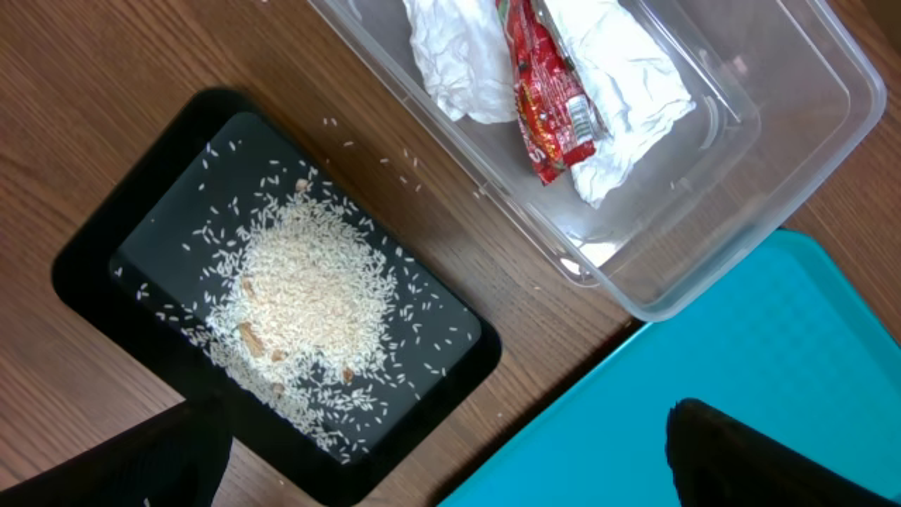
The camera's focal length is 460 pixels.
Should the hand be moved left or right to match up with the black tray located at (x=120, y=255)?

Left, that's it.

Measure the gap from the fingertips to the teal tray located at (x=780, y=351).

The gap is 40.4 centimeters.

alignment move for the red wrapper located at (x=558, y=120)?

7.4 centimeters to the right and 1.6 centimeters up, then it's aligned.

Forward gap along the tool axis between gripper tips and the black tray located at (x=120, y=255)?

The black tray located at (x=120, y=255) is 23.4 centimeters ahead.

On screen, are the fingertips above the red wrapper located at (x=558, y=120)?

No.

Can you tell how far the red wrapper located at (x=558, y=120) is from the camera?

The red wrapper located at (x=558, y=120) sits about 31.7 centimeters away.

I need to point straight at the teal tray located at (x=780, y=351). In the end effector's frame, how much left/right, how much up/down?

The sideways and vertical offset from the gripper's axis to the teal tray located at (x=780, y=351) is 27.8 centimeters to the right and 17.0 centimeters down.

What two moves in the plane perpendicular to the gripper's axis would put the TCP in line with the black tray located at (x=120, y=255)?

The in-plane displacement from the gripper axis to the black tray located at (x=120, y=255) amounts to 24.9 centimeters to the left and 7.8 centimeters down.

